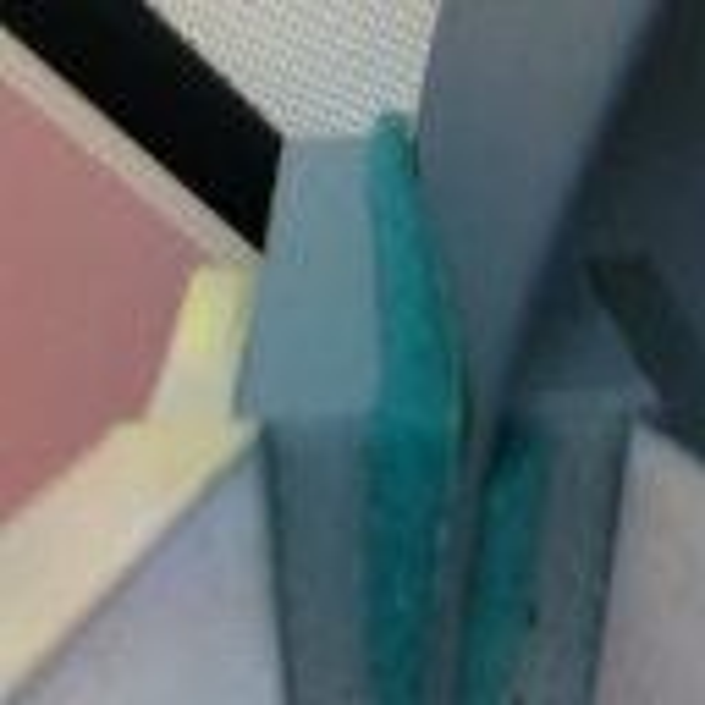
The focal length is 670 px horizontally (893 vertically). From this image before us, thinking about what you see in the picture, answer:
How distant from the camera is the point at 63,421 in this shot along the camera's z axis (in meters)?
0.144

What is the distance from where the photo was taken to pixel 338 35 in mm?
153

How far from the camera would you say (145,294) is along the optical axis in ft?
0.444

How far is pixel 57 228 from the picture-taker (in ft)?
0.434

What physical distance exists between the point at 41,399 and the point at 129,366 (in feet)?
0.066

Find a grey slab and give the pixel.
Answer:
(564, 140)

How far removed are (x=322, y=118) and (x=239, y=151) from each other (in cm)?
2.0

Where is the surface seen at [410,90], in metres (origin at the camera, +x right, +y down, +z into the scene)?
(0.013, -0.047, 0.156)

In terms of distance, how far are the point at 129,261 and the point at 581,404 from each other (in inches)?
3.89

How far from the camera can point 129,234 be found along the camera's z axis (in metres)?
0.133

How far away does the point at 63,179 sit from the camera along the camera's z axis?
0.130 m

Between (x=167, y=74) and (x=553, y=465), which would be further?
(x=167, y=74)

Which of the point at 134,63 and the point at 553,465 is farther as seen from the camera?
the point at 134,63

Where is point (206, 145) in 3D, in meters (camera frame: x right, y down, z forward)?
(-0.033, -0.037, 0.154)

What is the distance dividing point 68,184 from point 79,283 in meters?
0.015

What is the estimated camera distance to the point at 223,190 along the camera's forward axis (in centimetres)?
15.6

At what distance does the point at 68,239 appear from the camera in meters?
0.133
